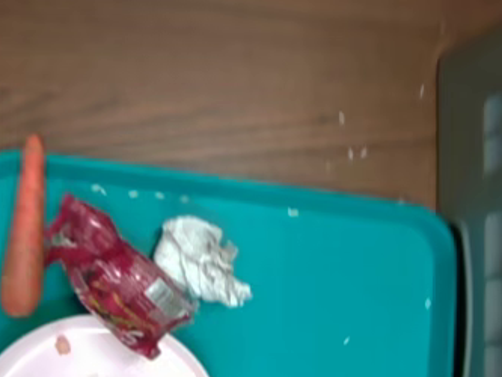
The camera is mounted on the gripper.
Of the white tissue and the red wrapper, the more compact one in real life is the white tissue.
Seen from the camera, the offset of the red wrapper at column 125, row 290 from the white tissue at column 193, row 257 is 2 in left, 1 in down and 0 in forward.
